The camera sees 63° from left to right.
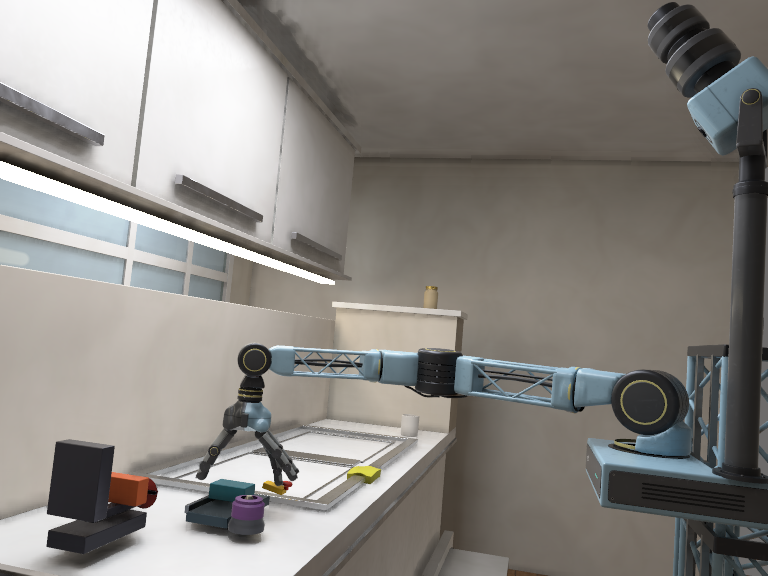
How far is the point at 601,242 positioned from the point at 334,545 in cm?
314.5

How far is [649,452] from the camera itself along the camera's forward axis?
1255 millimetres

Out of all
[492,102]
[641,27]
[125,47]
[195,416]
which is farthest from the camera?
[492,102]

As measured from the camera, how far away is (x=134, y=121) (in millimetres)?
1743

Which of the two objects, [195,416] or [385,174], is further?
[385,174]

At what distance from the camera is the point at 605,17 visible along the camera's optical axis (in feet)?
7.757

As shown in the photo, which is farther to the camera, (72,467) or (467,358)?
(467,358)

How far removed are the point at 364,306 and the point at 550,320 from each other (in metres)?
1.374

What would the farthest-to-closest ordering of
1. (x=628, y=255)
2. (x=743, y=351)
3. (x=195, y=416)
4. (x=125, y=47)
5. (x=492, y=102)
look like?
(x=628, y=255) > (x=492, y=102) > (x=195, y=416) > (x=125, y=47) > (x=743, y=351)

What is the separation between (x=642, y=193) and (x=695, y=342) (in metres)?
0.984

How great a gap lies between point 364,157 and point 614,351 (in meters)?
2.136

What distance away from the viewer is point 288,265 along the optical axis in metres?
2.919

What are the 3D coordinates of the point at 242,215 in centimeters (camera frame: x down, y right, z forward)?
(-27.6, -53.8, 237.5)

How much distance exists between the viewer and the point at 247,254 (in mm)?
2509

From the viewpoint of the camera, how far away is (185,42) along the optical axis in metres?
1.959

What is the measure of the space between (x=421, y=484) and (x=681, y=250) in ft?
7.643

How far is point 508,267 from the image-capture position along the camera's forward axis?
4130 millimetres

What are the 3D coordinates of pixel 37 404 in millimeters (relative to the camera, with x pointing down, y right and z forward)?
(259, -770, 1388)

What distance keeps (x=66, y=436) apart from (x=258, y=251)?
134.0cm

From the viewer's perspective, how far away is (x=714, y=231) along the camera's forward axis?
385.7 centimetres

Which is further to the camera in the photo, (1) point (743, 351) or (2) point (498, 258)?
(2) point (498, 258)

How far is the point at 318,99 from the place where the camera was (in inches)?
120.03

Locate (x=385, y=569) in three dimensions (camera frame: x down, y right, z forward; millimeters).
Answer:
(950, 5, 2107)
